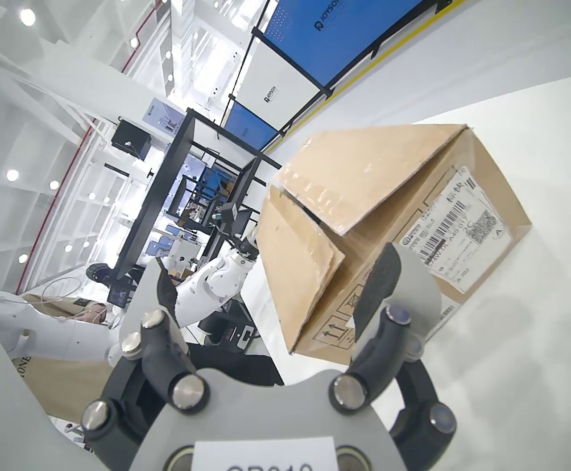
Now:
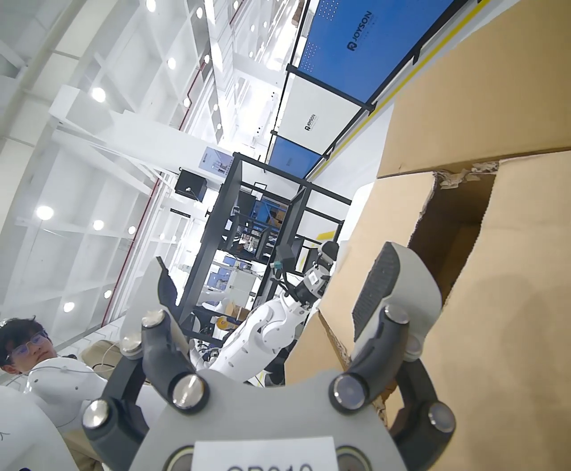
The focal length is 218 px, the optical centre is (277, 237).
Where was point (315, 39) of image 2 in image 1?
[286, 6]
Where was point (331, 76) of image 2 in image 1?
[296, 50]
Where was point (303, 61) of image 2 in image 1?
[270, 26]
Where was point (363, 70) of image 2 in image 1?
[327, 53]
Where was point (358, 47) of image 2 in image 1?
[324, 29]
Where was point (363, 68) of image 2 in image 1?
[327, 50]
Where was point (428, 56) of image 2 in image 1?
[385, 54]
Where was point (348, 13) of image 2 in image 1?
out of view
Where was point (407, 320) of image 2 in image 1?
on the gripper
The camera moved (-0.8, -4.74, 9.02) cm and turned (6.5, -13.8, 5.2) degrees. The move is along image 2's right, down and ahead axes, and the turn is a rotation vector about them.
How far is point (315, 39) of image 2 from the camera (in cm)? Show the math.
In image 1: (286, 6)
Lens distortion: too large to triangulate
Estimated depth ≈ 196.5 cm
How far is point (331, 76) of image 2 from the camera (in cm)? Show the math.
In image 1: (296, 50)
Lens distortion: too large to triangulate
Estimated depth ≈ 231.3 cm
